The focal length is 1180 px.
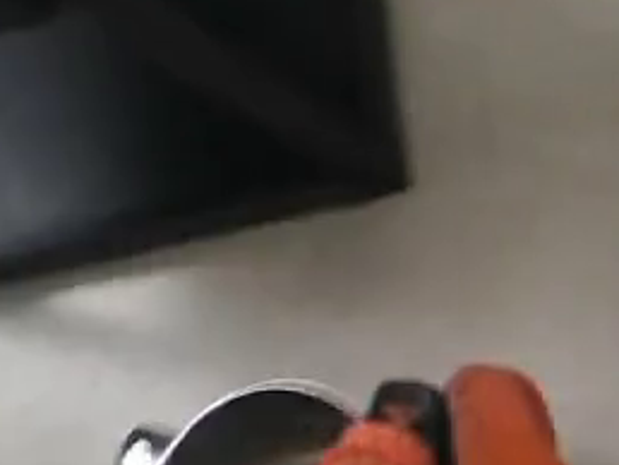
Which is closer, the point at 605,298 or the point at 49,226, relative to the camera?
the point at 605,298

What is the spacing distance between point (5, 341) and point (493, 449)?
418 mm

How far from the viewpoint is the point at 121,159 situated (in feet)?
1.482

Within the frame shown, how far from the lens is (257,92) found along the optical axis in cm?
33.6

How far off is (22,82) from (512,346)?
0.232 metres

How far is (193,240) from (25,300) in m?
0.081

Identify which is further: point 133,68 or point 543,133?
point 133,68

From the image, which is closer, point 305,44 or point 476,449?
point 476,449

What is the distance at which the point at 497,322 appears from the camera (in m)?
0.383

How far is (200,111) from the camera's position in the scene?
436 mm

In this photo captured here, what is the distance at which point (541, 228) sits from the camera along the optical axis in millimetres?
384

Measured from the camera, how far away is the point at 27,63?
0.491 m

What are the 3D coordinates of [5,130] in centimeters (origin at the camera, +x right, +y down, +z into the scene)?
(-11.9, -4.1, 48.8)

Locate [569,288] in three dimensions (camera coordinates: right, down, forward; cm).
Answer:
(8.3, 1.8, 37.3)

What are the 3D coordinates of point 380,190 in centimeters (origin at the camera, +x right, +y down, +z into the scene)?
(2.4, -1.4, 40.8)

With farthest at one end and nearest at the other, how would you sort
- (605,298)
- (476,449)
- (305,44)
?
1. (305,44)
2. (605,298)
3. (476,449)

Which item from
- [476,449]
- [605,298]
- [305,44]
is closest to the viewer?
[476,449]

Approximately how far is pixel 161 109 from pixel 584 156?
6.29 inches

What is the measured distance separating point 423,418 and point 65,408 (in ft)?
1.246

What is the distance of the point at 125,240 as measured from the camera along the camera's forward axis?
1.478 ft

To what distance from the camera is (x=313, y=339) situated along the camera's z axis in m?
0.418

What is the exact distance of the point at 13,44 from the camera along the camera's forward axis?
49.8cm

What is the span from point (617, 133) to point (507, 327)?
2.89 inches
